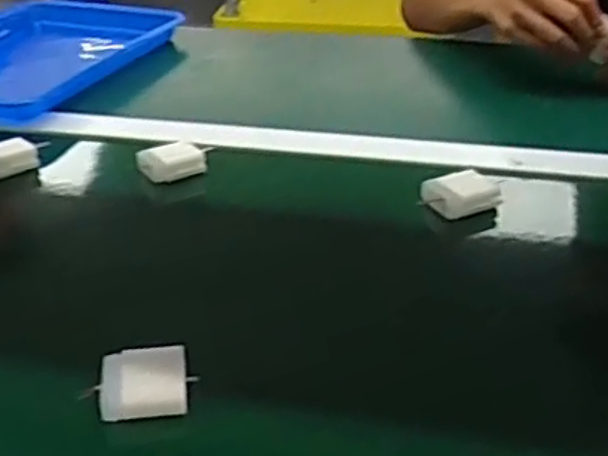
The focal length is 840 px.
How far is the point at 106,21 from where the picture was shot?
1.05 meters

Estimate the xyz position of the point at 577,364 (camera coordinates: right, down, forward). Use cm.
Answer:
(29.8, 14.9, 92.7)

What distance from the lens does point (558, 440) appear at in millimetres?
963

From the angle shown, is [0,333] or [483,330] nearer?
[483,330]

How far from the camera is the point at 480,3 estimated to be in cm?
88.7

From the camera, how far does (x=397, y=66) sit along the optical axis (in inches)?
39.58

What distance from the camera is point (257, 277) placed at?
2.636 ft

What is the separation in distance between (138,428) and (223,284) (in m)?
0.35

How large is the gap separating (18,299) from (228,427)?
94.7 centimetres

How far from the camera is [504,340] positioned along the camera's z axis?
3.250ft

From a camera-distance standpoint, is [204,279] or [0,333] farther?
[0,333]

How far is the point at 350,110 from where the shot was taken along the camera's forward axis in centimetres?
102.9

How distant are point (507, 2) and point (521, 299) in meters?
0.34

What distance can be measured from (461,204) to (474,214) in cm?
1.7

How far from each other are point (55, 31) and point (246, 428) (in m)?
0.68

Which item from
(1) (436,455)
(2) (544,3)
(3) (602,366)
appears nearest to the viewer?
(1) (436,455)

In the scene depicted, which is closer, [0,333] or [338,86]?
[338,86]

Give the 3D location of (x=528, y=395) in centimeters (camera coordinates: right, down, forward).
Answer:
(25.9, 19.4, 98.0)

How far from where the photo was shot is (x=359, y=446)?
538 millimetres

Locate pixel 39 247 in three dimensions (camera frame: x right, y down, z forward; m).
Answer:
(-0.444, 0.032, 1.394)

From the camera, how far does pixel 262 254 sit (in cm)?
79.6

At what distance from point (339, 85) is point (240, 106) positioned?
0.417ft

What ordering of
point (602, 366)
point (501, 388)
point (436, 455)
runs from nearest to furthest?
point (436, 455), point (602, 366), point (501, 388)
